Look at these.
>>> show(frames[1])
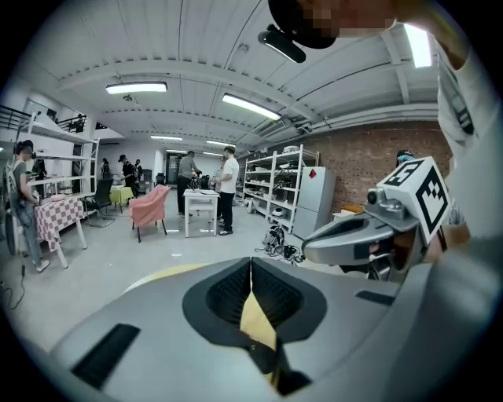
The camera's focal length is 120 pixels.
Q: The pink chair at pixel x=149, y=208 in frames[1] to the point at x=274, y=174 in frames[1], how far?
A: 2.96 meters.
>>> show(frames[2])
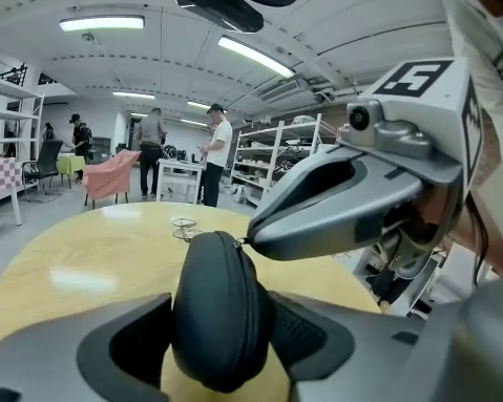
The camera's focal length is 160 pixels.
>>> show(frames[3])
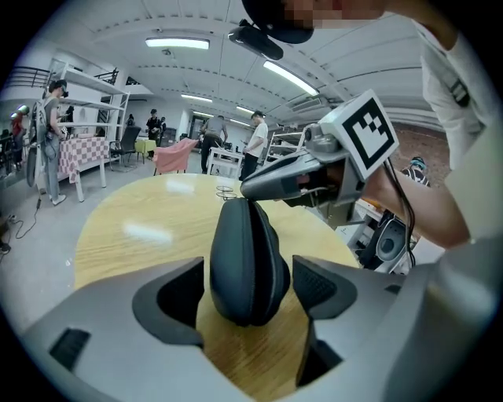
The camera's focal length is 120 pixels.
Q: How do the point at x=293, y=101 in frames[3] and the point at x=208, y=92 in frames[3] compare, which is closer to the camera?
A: The point at x=293, y=101 in frames[3].
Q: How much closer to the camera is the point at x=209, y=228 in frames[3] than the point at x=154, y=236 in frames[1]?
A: 1.57 meters.
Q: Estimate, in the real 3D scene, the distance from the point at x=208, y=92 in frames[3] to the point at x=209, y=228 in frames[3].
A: 5.70 meters.
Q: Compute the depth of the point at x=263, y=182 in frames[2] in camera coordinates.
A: 3.58 meters.
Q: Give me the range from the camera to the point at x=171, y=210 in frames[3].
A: 0.21 meters.
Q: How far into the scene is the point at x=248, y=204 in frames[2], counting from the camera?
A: 4.19 meters.
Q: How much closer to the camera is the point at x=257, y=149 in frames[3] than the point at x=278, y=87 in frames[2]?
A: 0.95 meters.
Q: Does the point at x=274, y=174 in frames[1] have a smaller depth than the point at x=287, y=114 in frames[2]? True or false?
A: True.
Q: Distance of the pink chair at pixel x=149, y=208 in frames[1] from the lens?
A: 1.60 meters.
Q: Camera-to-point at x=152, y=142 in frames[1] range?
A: 4.51 meters.
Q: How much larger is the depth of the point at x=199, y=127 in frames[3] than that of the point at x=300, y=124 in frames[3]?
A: 1.55 meters.
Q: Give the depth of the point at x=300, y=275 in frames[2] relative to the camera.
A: 0.27 meters.
